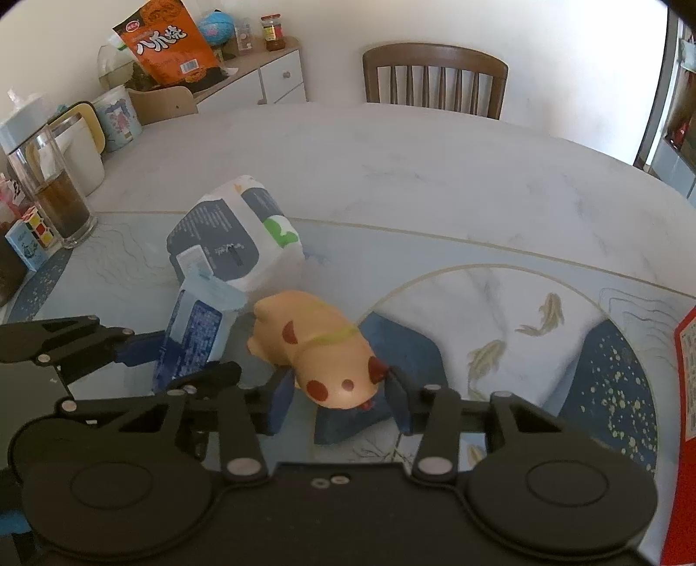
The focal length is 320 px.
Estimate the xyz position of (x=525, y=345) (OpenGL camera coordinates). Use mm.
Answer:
(120, -30, -185)

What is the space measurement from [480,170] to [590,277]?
0.163m

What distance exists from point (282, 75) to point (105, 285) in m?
0.854

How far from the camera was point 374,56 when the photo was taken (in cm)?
73.0

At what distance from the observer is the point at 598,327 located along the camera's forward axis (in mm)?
184

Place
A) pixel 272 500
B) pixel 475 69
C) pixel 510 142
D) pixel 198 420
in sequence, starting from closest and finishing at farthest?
1. pixel 272 500
2. pixel 198 420
3. pixel 510 142
4. pixel 475 69

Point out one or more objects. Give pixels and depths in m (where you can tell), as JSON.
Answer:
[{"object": "fish-pattern mat", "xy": [522, 305], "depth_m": 0.203}, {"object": "small cube box", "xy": [31, 235]}]

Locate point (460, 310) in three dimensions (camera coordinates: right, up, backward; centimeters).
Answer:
(8.0, -0.8, -20.6)

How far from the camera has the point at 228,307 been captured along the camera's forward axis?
0.168 m

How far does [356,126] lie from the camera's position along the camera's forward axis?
0.389 m

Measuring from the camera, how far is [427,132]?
36.5cm

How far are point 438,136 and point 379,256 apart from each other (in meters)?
0.226

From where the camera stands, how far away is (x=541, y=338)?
7.32 inches

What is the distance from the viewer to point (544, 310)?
0.198 metres

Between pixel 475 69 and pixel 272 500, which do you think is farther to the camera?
pixel 475 69

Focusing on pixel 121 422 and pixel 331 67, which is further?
pixel 331 67

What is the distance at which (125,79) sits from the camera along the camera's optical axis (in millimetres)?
515

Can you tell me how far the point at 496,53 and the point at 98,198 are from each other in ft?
3.552
